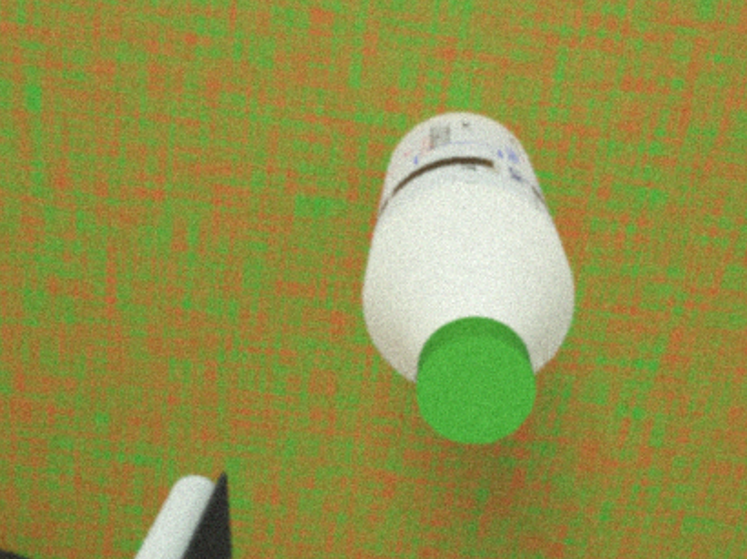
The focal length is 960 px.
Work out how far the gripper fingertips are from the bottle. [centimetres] 11.1 cm
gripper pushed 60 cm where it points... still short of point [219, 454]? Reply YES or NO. NO
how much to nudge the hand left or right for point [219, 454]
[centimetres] 13.5 cm to the left
